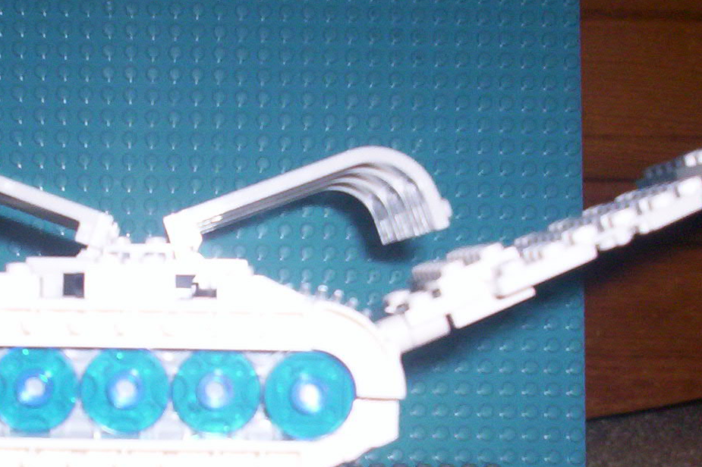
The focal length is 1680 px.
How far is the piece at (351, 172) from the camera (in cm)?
39.7
